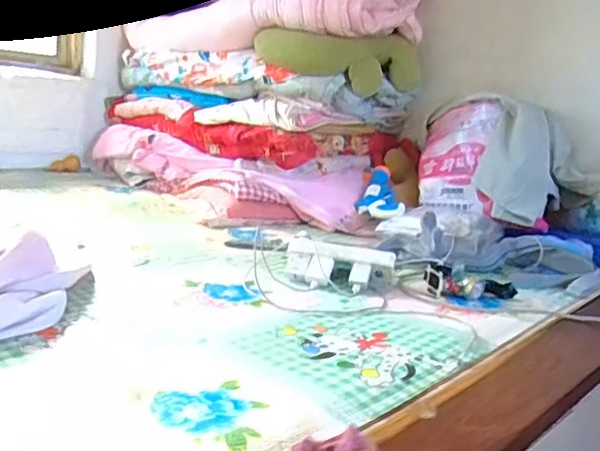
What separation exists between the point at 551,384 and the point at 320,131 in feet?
3.49

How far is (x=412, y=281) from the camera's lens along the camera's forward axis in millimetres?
1226

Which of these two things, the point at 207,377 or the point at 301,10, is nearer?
the point at 207,377

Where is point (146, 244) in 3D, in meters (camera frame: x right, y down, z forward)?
(-0.352, 0.044, 1.360)

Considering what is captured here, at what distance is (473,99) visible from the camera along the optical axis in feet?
5.31

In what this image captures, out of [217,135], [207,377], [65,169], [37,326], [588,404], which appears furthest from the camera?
[65,169]

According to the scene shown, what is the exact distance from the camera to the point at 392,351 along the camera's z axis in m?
0.89

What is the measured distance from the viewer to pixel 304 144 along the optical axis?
5.626 ft

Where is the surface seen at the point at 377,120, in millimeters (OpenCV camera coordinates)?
(242, -329, 1864)

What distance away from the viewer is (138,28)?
2.15m

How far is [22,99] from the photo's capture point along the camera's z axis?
2020 millimetres

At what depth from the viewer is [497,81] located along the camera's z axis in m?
1.93

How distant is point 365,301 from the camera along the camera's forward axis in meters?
1.12

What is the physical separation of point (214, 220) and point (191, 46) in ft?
2.18

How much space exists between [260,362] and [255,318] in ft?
0.59

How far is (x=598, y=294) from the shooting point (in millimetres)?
1290

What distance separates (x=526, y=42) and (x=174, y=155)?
1167 millimetres

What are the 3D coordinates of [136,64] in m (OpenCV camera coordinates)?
(-0.588, -0.578, 2.135)

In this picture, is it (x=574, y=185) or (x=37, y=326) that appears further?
(x=574, y=185)

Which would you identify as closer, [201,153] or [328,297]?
[328,297]

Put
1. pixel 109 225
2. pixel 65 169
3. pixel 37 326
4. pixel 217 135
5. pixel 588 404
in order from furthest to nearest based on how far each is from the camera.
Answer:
pixel 65 169 > pixel 217 135 > pixel 109 225 > pixel 588 404 > pixel 37 326

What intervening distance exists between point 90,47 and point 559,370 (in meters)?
1.93

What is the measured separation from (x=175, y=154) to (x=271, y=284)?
3.177ft
